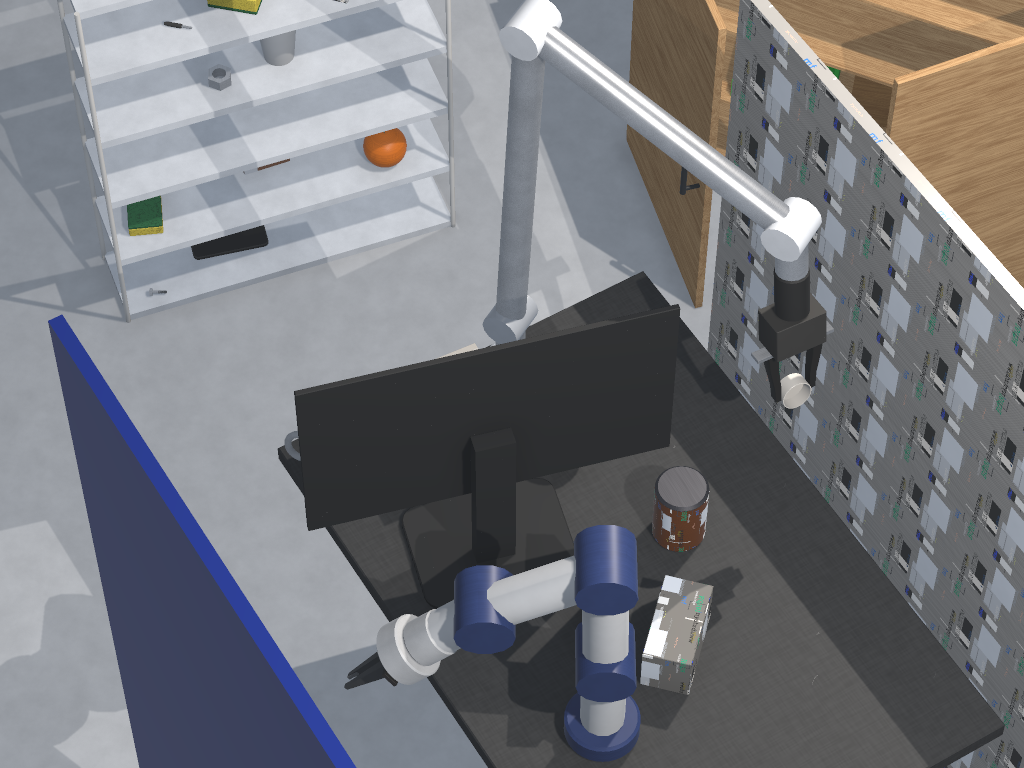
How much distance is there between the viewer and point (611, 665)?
3804mm

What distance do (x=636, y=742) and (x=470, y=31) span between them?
230.2 cm

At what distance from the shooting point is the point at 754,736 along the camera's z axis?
3.996 m

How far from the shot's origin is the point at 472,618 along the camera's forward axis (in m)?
3.720

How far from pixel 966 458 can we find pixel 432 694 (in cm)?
131.1

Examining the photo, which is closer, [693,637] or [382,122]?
[693,637]

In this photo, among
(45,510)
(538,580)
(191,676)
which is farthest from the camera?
(45,510)

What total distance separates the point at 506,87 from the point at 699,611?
81.41 inches

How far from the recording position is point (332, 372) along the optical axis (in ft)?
17.954

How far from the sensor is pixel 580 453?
4.042m

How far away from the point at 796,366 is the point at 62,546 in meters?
1.468

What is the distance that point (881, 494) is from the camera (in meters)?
4.396

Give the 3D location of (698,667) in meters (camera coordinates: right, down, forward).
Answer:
(0.250, 0.380, 4.057)

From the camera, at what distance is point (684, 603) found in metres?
4.023

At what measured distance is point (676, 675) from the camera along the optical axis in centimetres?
399.9

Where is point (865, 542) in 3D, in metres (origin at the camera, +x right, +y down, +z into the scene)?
(0.529, 0.237, 4.525)

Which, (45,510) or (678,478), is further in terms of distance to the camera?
(45,510)
